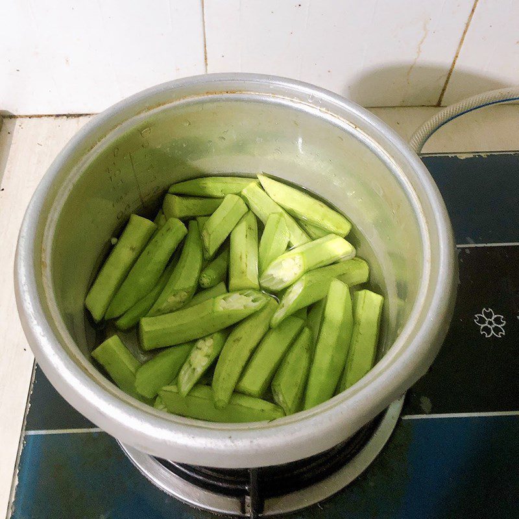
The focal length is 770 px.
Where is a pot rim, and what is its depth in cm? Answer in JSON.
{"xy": [261, 433], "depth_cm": 38.3}
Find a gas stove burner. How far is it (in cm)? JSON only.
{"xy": [270, 480], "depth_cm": 48.9}
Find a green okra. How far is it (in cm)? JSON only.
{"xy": [200, 318], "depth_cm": 50.9}
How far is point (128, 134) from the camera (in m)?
0.49
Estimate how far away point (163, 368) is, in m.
0.50
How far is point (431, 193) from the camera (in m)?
0.45
